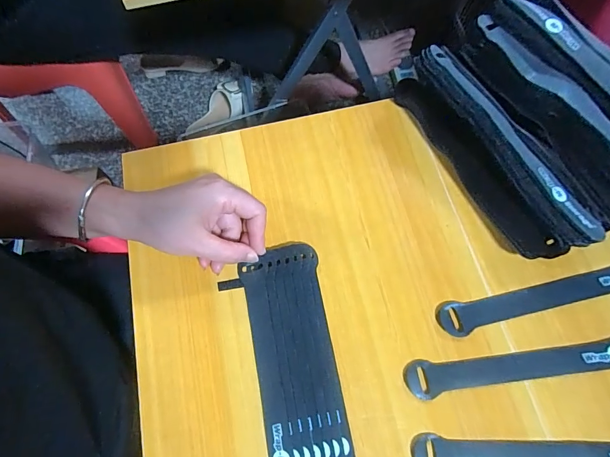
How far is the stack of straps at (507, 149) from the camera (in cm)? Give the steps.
Edge pixels: (423, 51), (579, 247)
Actual size: about 22.2 cm
Apparent size = sqrt((579 - 423)^2 + (247 - 51)^2) = 251 px
Focal length: about 370 px
Distance from the camera = focal length * actual size / apparent size = 370 * 22.2 / 251 = 32.7 cm
